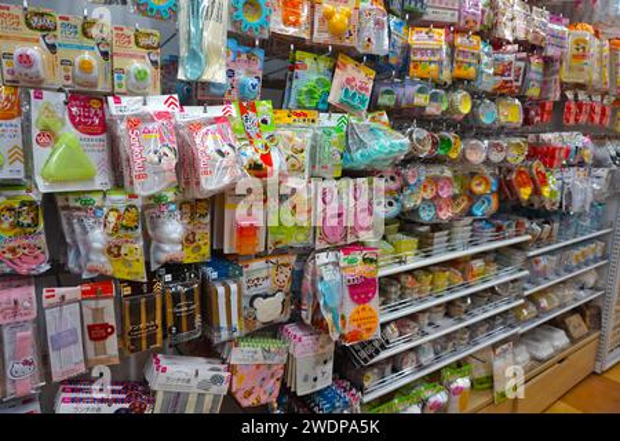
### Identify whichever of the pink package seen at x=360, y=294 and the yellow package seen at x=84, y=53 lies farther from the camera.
the pink package

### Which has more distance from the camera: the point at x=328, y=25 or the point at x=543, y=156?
the point at x=543, y=156

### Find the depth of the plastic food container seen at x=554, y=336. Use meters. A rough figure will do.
2.1 m

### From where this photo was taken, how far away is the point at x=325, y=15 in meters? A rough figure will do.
1.2 m

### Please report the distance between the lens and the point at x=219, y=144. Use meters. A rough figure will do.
1.1 m

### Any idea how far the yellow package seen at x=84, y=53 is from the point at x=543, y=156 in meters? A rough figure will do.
1.5 m

